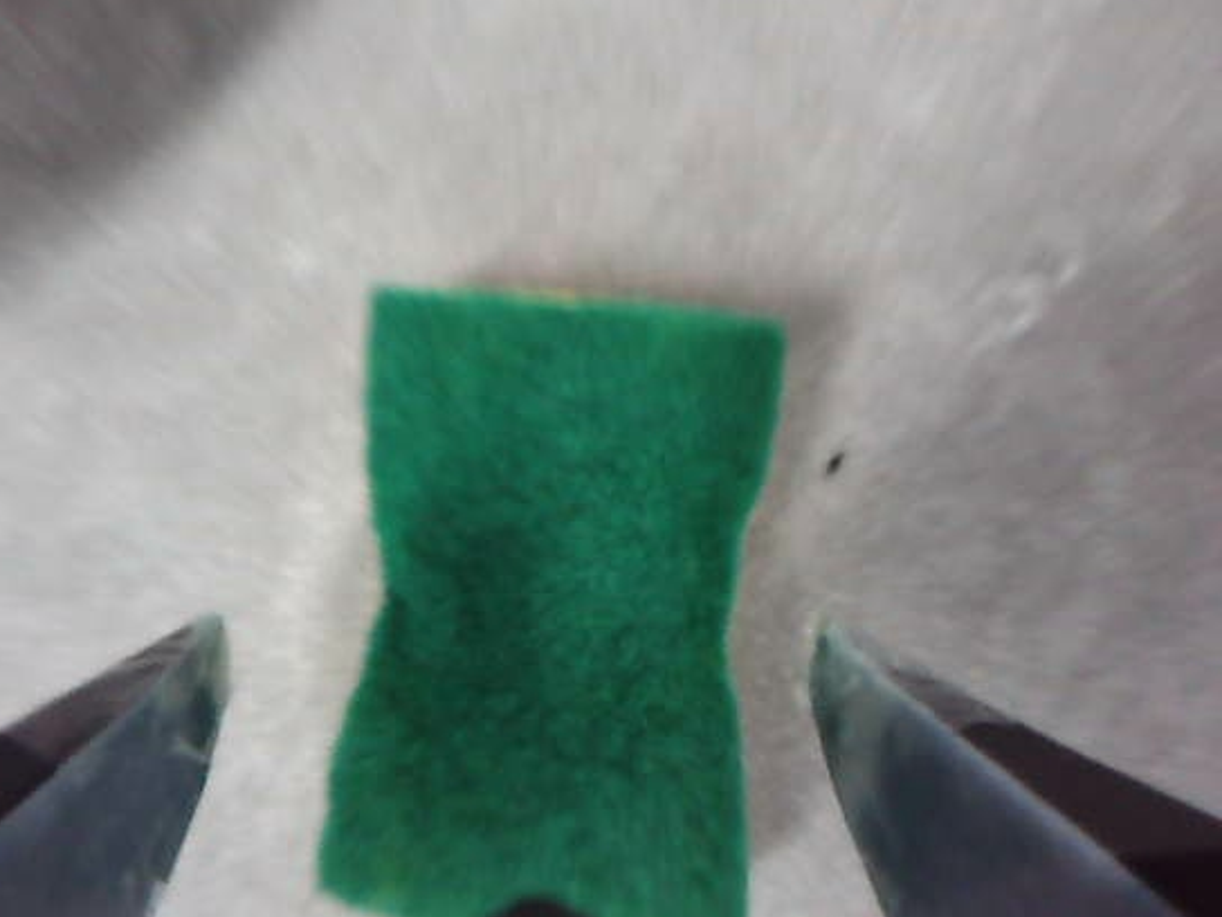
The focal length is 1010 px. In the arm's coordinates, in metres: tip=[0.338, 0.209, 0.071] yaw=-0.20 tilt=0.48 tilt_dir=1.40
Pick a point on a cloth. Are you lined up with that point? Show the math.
Cloth: pixel (560, 664)
Spot straight below the gripper: (521, 627)
Offset right in the picture ≈ 0.006 m
Offset up in the picture ≈ -0.005 m
Picture right, in the arm's axes = (cos(yaw), sin(yaw)) = (cos(-0.20), sin(-0.20)) = (0.980, -0.199)
Picture up, in the arm's axes = (-sin(yaw), cos(yaw)) = (0.199, 0.980)
Move = offset right * picture right + offset up * picture up = 0.006 * (0.980, -0.199) + (-0.005) * (0.199, 0.980) = (0.005, -0.006) m
Goal = tip + move = (0.338, 0.209) + (0.005, -0.006) = (0.343, 0.203) m
Distance to move = sqrt(0.005^2 + (-0.006)^2) = 0.008 m
Lined up (within 0.02 m)? 0.008 < 0.02, so yes
